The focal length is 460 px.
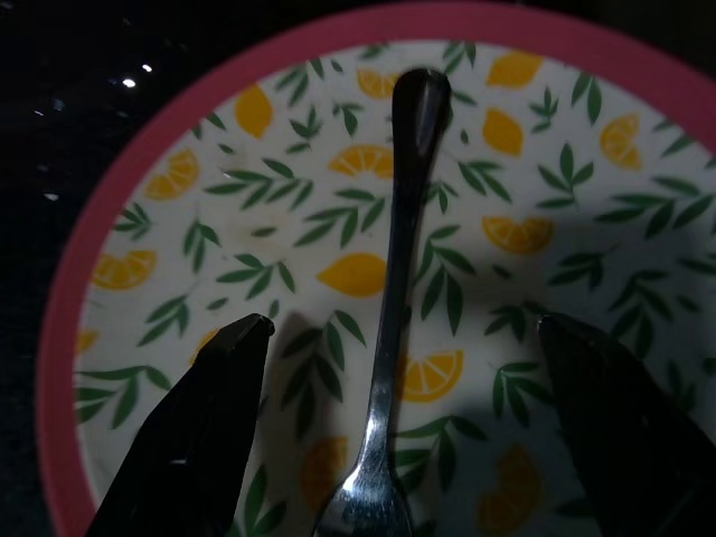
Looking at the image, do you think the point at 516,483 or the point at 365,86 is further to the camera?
the point at 365,86

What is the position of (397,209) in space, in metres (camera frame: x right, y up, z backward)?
(0.010, 0.018, -0.137)

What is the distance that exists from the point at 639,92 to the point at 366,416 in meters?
0.131

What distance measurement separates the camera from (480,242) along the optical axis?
13.4 centimetres

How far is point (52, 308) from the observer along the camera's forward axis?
0.134 metres

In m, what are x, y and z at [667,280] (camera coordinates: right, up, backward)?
(0.081, -0.003, -0.121)

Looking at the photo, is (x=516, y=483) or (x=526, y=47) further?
(x=526, y=47)

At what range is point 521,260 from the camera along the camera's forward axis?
0.426 feet

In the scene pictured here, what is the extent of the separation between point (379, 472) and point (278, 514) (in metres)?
0.027

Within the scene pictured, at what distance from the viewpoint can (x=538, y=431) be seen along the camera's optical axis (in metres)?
0.110

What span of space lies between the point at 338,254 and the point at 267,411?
4.8cm

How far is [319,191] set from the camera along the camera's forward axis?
146 mm

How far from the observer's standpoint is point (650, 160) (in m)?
0.135

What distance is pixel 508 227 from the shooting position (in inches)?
5.30

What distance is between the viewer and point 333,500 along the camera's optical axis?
4.17 inches

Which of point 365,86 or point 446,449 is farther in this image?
point 365,86

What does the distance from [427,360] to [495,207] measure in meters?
0.052

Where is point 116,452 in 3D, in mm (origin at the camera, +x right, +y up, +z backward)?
(-64, -48, -117)

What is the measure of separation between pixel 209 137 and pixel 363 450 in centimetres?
11.4

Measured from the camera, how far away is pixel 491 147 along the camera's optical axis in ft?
0.482

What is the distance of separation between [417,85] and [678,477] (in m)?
0.131
